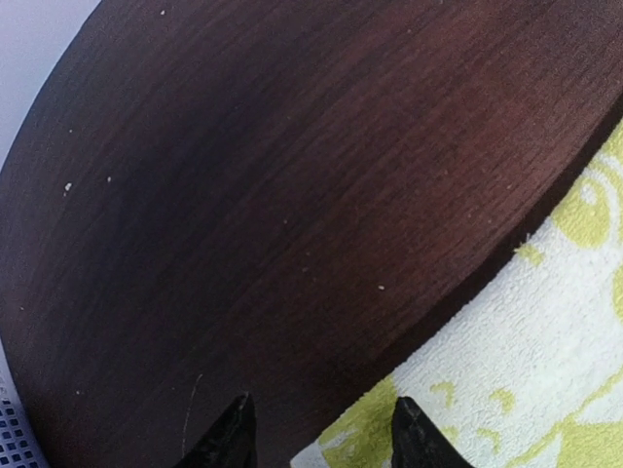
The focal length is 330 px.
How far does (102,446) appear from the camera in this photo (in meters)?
0.155

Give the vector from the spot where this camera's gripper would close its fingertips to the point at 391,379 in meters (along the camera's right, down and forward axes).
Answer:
(0.023, -0.008, 0.008)

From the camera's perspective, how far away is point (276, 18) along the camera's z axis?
137 mm

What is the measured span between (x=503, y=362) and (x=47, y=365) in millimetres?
290

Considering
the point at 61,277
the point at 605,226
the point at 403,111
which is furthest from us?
the point at 61,277

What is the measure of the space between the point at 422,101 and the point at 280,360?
0.113 m

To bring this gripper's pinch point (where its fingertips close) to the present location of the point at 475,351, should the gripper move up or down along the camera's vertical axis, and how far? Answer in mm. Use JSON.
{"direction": "up", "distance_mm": 18}

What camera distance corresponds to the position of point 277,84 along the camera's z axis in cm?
13.2

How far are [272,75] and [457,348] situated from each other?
0.439 ft

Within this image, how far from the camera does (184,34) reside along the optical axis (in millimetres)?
158

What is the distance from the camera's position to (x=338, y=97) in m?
0.123

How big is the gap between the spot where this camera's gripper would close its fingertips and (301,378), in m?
0.026

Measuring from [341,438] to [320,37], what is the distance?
164 millimetres

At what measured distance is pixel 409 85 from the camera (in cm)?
11.4

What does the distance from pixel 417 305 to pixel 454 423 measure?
0.044 meters

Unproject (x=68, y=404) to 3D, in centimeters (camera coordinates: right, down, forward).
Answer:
(-18.1, 11.5, 16.9)

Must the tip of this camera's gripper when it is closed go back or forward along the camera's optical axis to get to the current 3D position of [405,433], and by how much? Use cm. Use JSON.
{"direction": "back", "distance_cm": 1.7}

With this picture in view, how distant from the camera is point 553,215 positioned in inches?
3.50

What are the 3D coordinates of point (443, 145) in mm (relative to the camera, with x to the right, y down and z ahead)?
(44, -35, 109)

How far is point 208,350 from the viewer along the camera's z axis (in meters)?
0.132

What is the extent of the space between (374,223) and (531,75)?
8.8cm

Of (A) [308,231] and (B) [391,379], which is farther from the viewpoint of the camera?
(A) [308,231]

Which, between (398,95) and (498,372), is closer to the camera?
(498,372)

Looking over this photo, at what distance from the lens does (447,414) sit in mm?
95

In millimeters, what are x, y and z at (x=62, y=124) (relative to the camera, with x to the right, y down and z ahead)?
(-208, -97, 197)

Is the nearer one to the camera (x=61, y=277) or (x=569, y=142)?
(x=569, y=142)

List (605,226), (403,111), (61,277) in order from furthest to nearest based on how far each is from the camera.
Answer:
1. (61,277)
2. (403,111)
3. (605,226)
